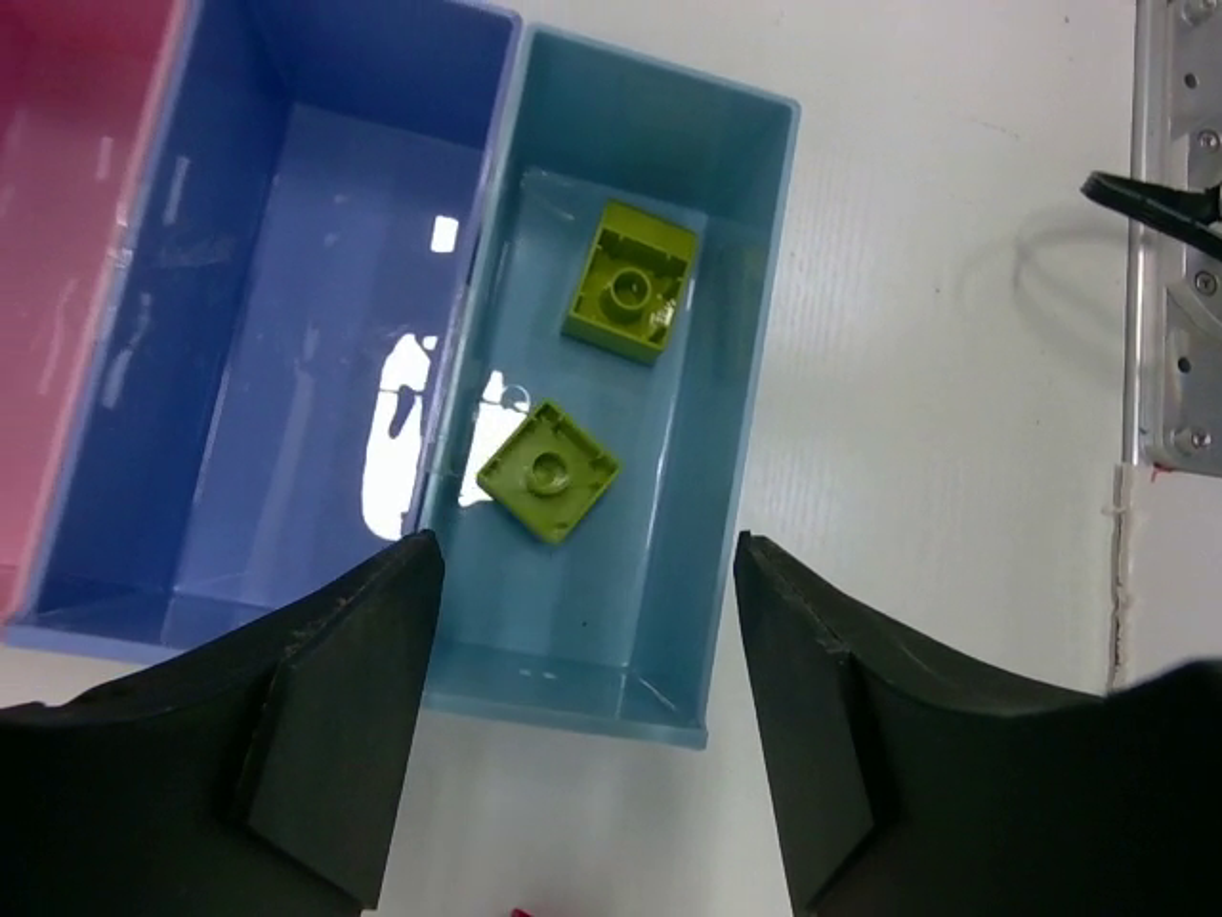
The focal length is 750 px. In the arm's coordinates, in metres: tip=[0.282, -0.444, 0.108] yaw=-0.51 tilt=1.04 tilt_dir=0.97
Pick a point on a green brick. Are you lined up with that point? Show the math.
Green brick: at (638, 266)
Going straight down, the gripper lands at: (552, 563)
Gap right in the image ~ 0.025 m
Gap up in the image ~ 0.093 m
Image right, in the arm's axes = (cos(yaw), sin(yaw)) = (cos(-0.51), sin(-0.51)) = (0.873, -0.488)
Image up, in the arm's axes = (-sin(yaw), cos(yaw)) = (0.488, 0.873)
Move = gap right * image right + gap up * image up = 0.025 * (0.873, -0.488) + 0.093 * (0.488, 0.873) = (0.067, 0.069) m
New position = tip + move = (0.282, -0.444) + (0.067, 0.069) = (0.349, -0.375) m
Length of the move = sqrt(0.067**2 + 0.069**2) = 0.096 m
Lined up (within 0.02 m)? 0.096 >= 0.02, so no
